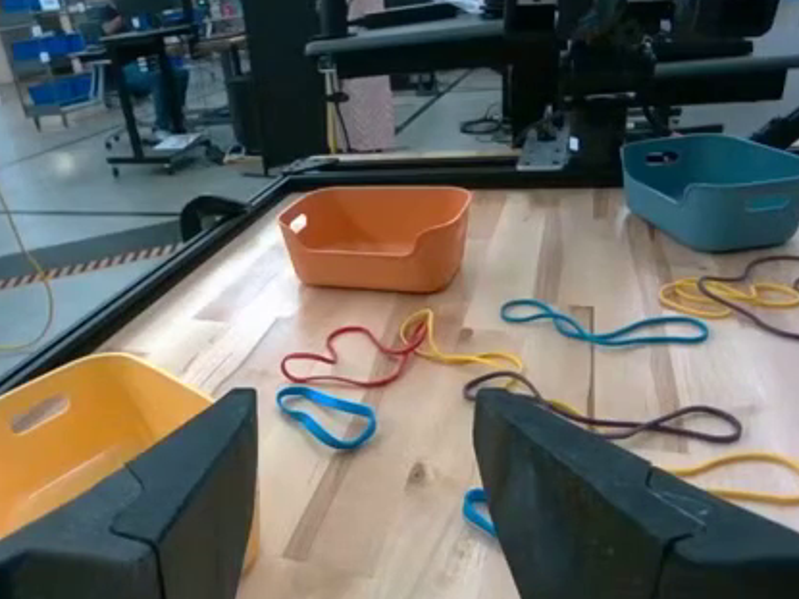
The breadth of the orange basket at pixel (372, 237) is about 14.5 cm.
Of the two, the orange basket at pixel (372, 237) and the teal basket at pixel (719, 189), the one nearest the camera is the teal basket.
